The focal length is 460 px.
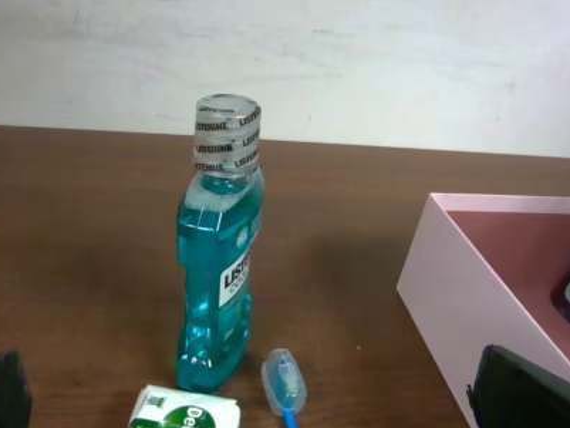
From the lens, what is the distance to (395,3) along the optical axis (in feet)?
1.84

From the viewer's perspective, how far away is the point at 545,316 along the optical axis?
38.9cm

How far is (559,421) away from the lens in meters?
0.07

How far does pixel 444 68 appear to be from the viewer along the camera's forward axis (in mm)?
611

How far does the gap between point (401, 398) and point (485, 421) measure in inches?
8.77

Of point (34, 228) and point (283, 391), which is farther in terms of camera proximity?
point (34, 228)

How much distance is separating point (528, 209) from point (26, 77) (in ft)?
1.84

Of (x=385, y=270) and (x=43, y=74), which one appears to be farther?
(x=43, y=74)

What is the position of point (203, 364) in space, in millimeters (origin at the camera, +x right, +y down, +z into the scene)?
(-47, 86, 262)

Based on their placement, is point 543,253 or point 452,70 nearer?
point 543,253

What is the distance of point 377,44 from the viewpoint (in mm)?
584

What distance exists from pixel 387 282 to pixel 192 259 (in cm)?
22.2

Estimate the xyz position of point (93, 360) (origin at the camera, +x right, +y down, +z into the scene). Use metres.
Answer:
(-0.124, 0.094, 0.290)

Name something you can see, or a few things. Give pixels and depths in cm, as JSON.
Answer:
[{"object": "mouthwash", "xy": [219, 266], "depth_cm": 23.0}, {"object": "toothbrush", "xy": [285, 388], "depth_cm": 27.2}, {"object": "container wall", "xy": [468, 324], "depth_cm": 29.5}]

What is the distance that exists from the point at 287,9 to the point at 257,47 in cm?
5.7

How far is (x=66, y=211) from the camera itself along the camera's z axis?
1.404 feet

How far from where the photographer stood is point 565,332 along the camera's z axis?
0.38 metres

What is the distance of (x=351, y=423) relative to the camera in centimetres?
28.0
